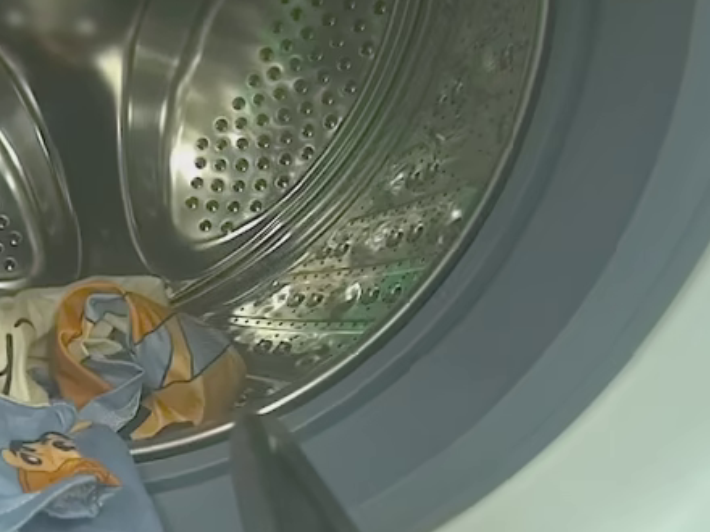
(1) Depth of the spot at pixel column 238, row 194 from the viewer?
Solution: 24 inches
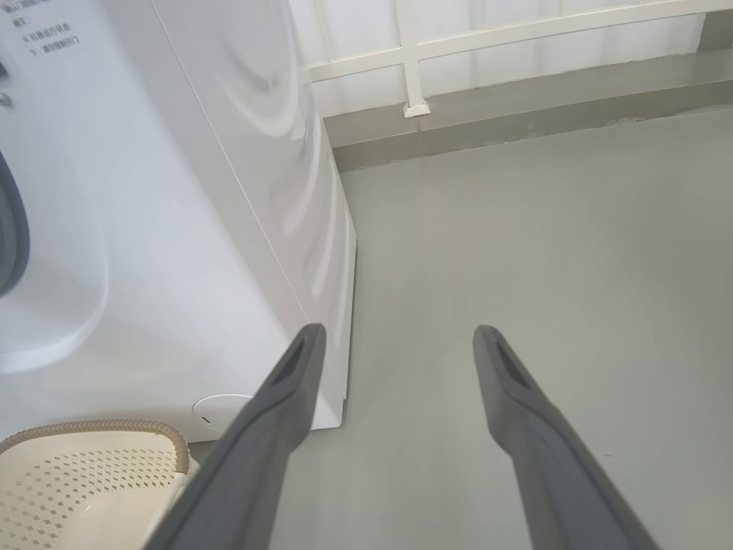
(2) Depth of the spot at pixel column 253, row 433 from the viewer?
Solution: 3 inches
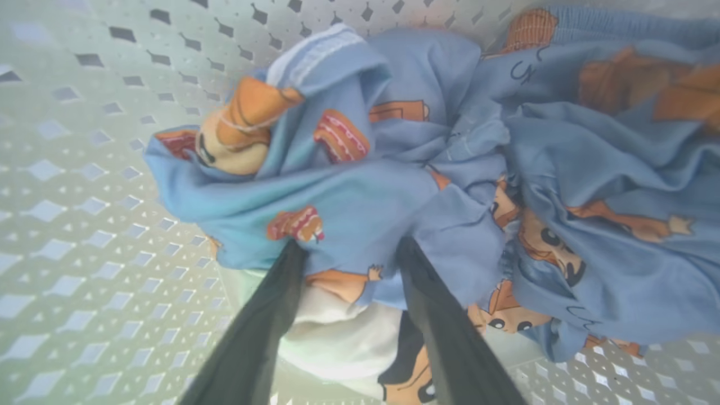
(3) Depth of the spot at pixel column 150, row 365 from the viewer?
Solution: 5 inches
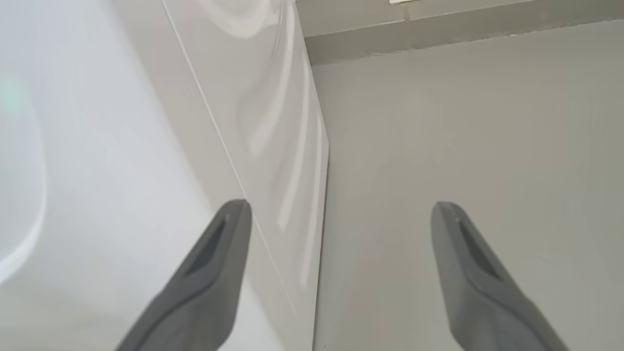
(4) Depth of the spot at pixel column 255, row 152 from the viewer?
Solution: 15 inches
